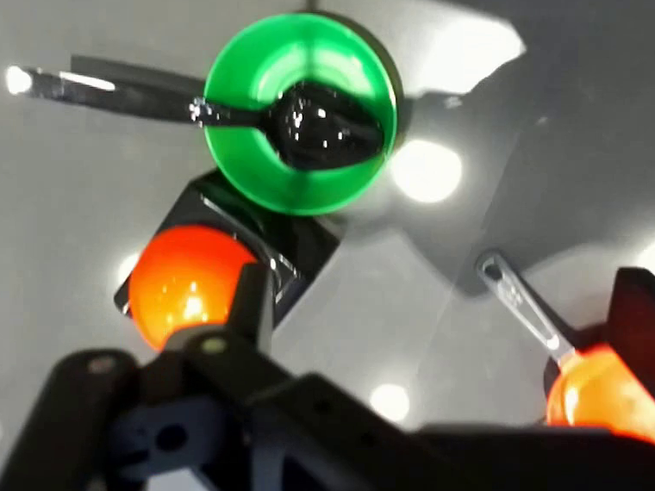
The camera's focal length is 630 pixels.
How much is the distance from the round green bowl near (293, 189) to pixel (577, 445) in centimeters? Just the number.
34.3
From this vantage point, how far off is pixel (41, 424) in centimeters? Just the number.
9.4
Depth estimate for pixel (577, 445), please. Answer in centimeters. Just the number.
9.4
